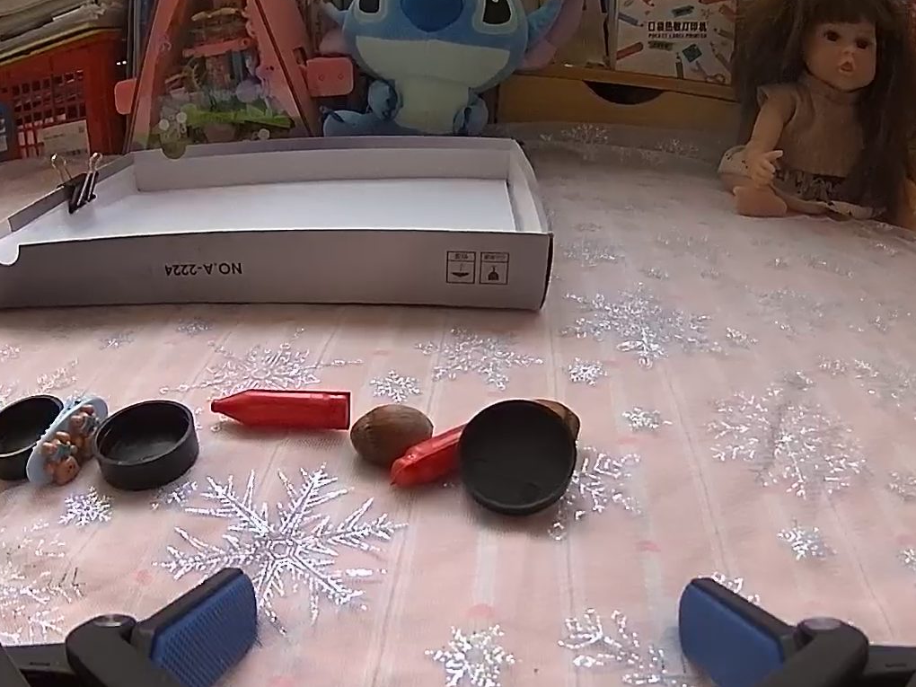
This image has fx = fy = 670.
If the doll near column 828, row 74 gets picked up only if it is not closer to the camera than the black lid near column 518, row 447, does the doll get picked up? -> yes
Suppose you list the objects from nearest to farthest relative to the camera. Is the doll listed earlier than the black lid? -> no
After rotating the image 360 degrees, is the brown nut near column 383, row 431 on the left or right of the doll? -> left
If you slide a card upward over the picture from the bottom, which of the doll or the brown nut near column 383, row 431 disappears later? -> the doll
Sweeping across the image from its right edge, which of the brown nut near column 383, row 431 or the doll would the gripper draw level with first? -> the doll
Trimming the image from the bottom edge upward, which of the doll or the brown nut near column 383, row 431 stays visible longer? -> the doll
